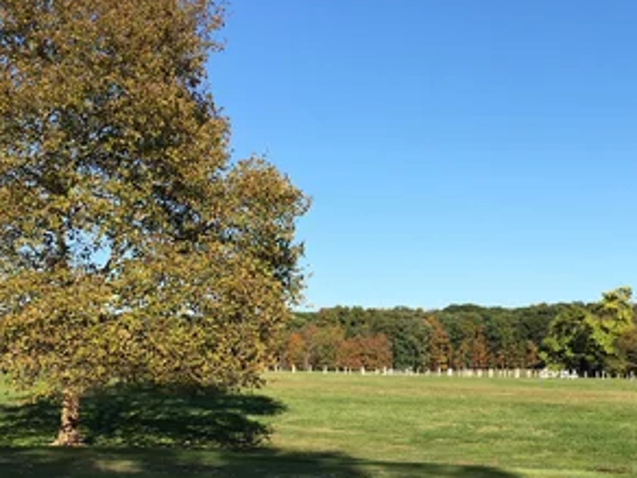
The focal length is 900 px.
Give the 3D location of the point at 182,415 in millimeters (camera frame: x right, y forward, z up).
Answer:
(-5325, 35986, -7007)

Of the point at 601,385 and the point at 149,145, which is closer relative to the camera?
the point at 149,145

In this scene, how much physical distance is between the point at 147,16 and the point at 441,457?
15.5m

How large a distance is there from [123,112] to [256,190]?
4.31m

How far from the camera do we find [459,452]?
29.9 metres

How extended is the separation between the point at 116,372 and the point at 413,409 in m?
26.5

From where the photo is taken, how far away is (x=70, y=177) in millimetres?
22522

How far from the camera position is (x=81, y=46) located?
23147 millimetres

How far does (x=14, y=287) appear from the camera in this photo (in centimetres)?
2156

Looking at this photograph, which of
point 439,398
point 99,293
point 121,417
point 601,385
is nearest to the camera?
point 99,293

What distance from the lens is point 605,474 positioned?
49.9ft

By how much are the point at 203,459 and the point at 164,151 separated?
1000cm

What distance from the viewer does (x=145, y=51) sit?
23.7m

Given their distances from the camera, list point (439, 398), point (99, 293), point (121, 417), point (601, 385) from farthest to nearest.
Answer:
point (601, 385), point (439, 398), point (121, 417), point (99, 293)

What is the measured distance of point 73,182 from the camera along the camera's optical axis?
74.8ft

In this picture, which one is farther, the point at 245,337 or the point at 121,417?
the point at 121,417

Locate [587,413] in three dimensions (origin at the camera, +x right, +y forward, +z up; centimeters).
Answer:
(1350, 4350, -874)

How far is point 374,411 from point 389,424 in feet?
15.9

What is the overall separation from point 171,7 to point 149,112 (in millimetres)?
3937

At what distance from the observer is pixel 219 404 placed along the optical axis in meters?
43.0

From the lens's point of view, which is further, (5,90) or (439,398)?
(439,398)

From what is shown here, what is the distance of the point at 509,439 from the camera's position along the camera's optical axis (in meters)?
34.6

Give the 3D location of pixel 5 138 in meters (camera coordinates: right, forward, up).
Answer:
(-7.17, 22.25, 2.26)
